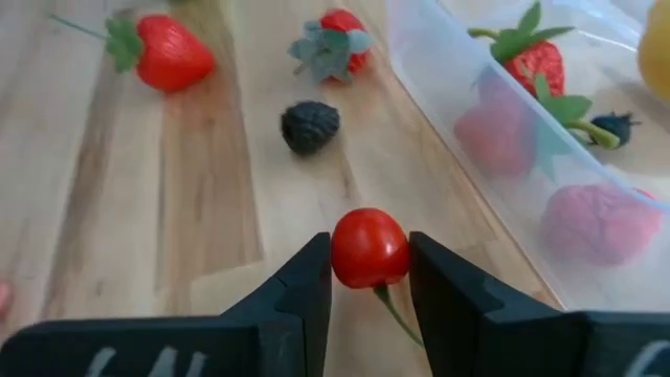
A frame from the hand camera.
Q: Does moving the tupperware to the image centre require increasing its x-coordinate?
A: no
Q: If you cut the photo in half but wanted to keep the tupperware, which half would you throw away, left or right?
A: left
